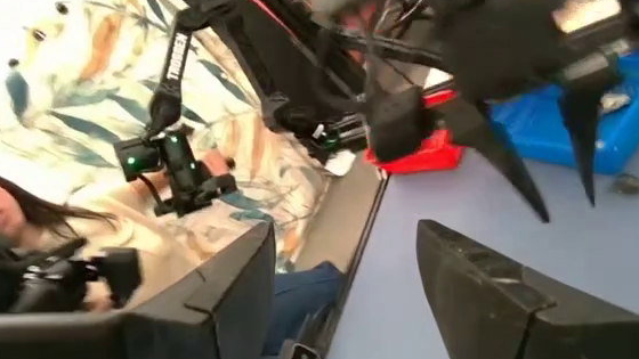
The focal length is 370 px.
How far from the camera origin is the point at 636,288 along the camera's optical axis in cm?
30.2

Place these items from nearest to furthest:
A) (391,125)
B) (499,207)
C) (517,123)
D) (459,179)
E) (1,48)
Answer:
(391,125), (499,207), (517,123), (459,179), (1,48)

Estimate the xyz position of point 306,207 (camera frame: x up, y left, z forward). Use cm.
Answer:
(-17.2, 8.1, 224.9)

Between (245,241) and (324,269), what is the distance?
83.2cm

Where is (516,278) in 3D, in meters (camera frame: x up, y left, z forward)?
(-0.018, -0.036, 0.069)

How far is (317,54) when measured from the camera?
23.05 inches

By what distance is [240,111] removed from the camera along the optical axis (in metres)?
1.976

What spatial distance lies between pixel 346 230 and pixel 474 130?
1.771 metres

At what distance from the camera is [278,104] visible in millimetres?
803

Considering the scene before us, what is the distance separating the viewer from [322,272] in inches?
34.44

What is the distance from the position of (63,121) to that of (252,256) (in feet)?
6.242

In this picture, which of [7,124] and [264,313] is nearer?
[264,313]

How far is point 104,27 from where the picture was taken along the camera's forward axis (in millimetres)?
1676

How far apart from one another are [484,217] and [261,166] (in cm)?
167.2

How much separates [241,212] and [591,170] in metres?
1.980

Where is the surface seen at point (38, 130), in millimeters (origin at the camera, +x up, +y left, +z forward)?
(211, 1212, 1546)

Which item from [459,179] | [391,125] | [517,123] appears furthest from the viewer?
[459,179]

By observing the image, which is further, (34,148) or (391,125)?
(34,148)

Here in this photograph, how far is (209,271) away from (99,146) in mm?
1890

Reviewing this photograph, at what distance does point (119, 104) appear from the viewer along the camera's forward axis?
1.713 m

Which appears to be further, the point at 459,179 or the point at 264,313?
the point at 459,179

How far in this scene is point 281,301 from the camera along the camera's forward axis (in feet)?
2.755

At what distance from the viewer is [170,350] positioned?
0.045 m
